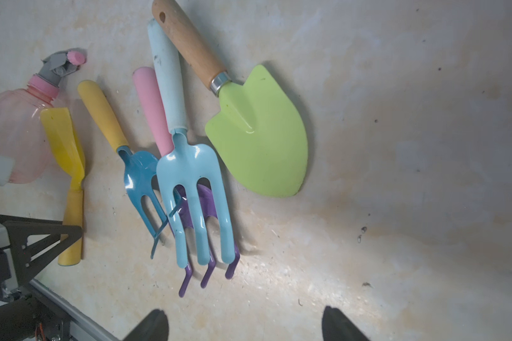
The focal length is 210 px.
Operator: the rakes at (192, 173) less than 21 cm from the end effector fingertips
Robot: Yes
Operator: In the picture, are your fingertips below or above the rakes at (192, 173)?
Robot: Below
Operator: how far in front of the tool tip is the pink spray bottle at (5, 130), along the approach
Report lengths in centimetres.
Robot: 20.7 cm
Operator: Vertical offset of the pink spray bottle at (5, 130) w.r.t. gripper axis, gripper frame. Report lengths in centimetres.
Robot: 3.2 cm up
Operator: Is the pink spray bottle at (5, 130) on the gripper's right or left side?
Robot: Left
